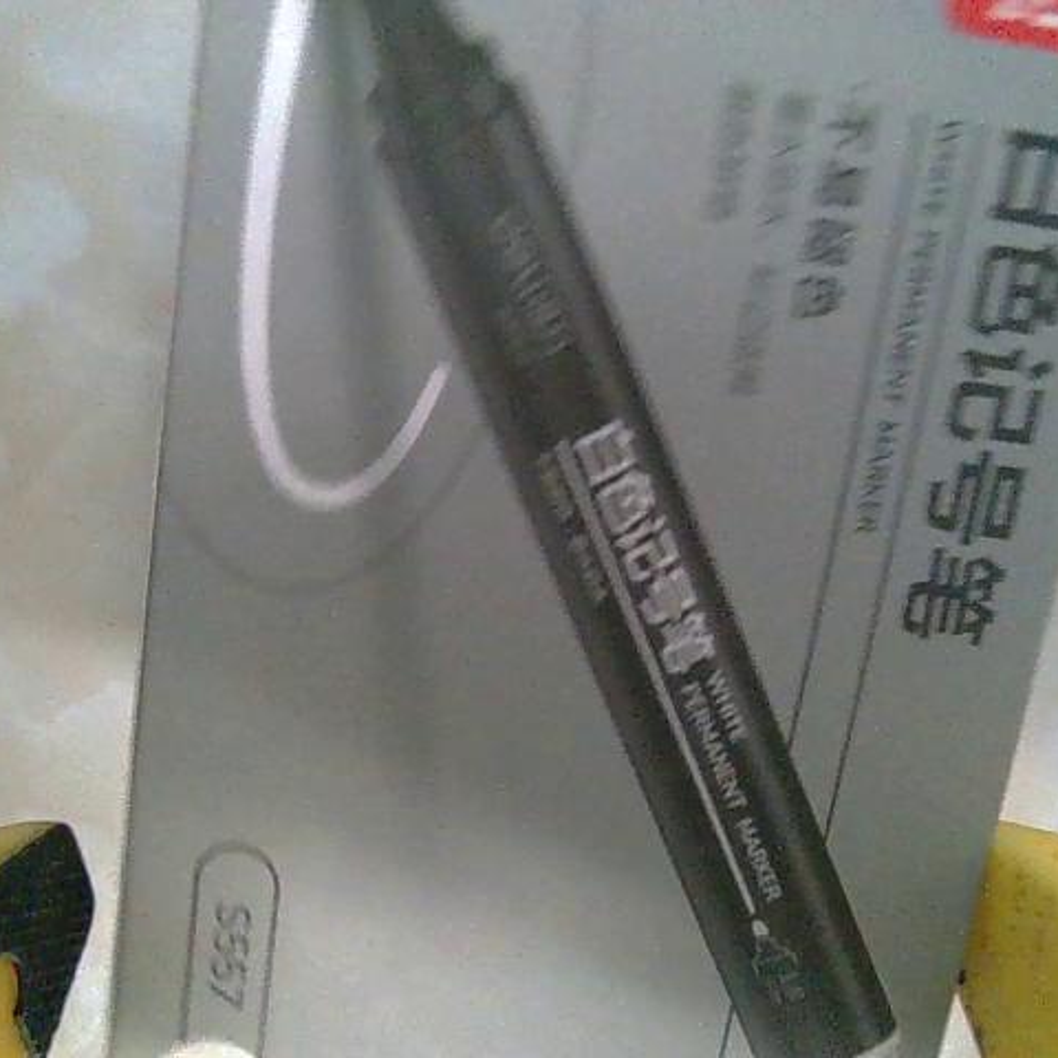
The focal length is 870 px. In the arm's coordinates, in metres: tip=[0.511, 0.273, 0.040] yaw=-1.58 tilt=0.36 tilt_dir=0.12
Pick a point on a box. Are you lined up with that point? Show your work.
Box: at (461, 662)
Going straight down, the gripper lands at: (511, 865)
Error right in the image ≈ -0.004 m
Error up in the image ≈ 0.024 m
Image right, in the arm's axes = (cos(yaw), sin(yaw)) = (cos(-1.58), sin(-1.58)) = (-0.009, -1.000)
Image up, in the arm's axes = (-sin(yaw), cos(yaw)) = (1.000, -0.009)
Move = error right × image right + error up × image up = -0.004 × (-0.009, -1.000) + 0.024 × (1.000, -0.009) = (0.024, 0.004) m
Target = tip + move = (0.511, 0.273) + (0.024, 0.004) = (0.535, 0.277) m
Distance to move = √(0.024² + 0.004²) = 0.024 m
Lined up (within 0.02 m)? 0.024 ≥ 0.02, so no
